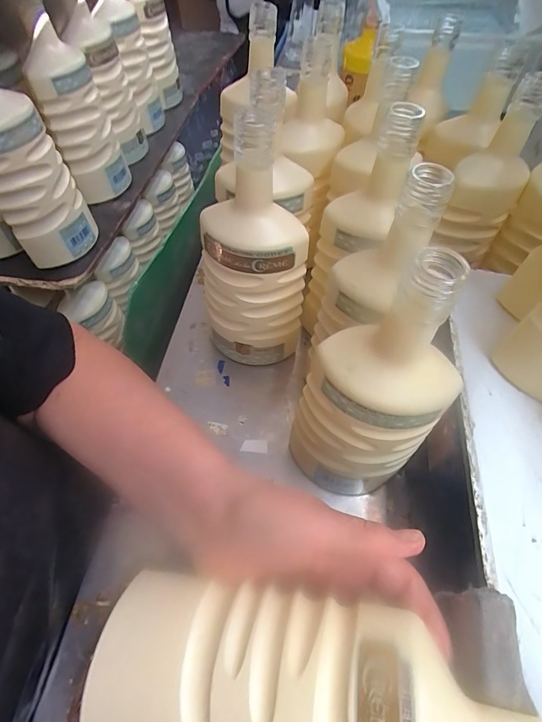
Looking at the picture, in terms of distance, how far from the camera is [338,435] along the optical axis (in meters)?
0.281

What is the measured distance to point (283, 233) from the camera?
0.323m

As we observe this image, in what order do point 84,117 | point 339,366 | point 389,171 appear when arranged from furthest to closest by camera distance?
point 84,117 > point 389,171 > point 339,366

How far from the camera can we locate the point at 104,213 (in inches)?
22.83

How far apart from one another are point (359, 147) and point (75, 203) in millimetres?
362

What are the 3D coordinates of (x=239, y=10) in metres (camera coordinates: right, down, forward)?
(-0.082, -0.920, 0.997)

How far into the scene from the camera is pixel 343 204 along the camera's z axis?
0.354m

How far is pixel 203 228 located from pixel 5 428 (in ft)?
0.707

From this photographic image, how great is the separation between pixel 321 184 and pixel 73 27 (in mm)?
396

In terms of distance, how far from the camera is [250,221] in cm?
31.3

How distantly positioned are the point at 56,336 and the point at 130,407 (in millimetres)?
83

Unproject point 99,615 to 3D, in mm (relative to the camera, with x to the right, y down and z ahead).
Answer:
(-139, 207, 304)

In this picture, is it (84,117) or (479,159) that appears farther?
(84,117)

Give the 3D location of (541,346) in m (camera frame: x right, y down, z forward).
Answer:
(0.203, -0.011, 0.275)

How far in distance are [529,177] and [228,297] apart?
0.350 metres

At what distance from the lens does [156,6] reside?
615 millimetres

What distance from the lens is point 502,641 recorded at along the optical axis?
17.9 cm

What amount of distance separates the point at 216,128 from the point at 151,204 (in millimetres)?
550

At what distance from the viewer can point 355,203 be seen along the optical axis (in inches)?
13.64

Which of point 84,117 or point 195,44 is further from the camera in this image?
point 195,44

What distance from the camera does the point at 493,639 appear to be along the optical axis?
18.0cm

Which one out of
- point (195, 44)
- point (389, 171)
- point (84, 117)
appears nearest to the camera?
point (389, 171)
